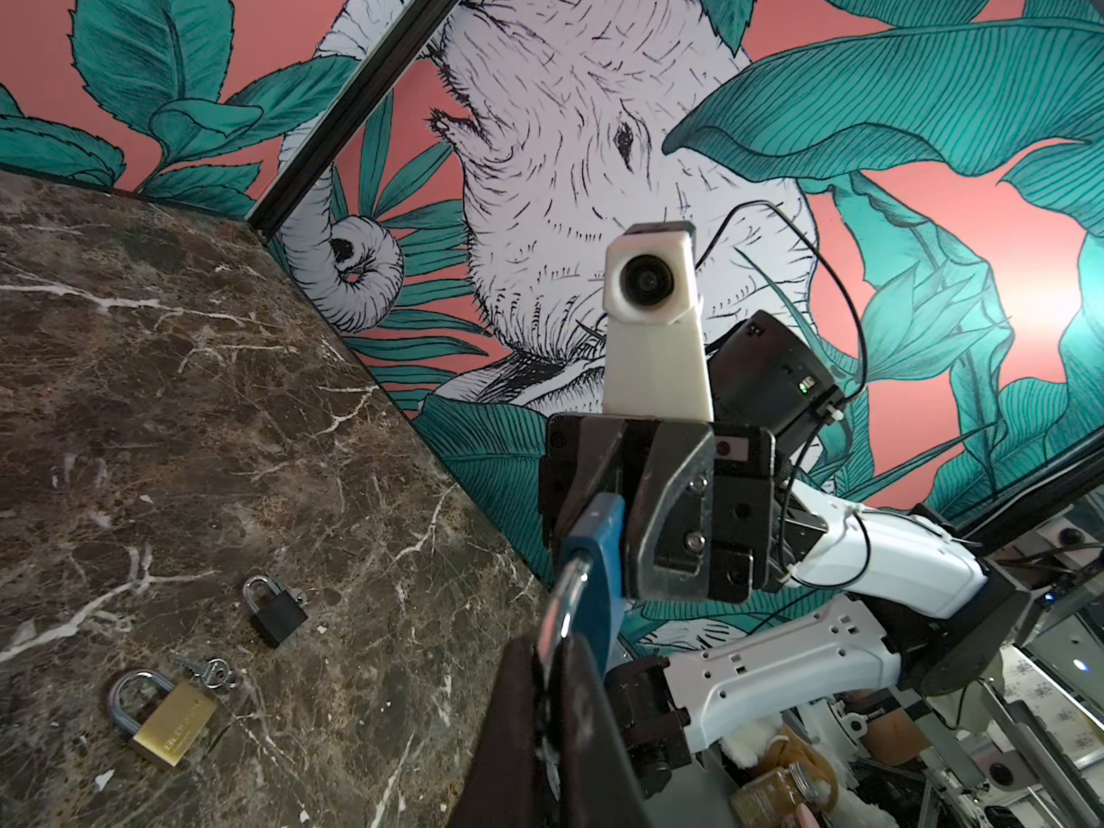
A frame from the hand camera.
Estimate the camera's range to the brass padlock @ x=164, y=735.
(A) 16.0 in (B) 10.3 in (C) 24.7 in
B
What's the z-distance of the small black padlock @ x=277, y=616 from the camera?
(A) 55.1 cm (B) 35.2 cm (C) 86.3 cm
B
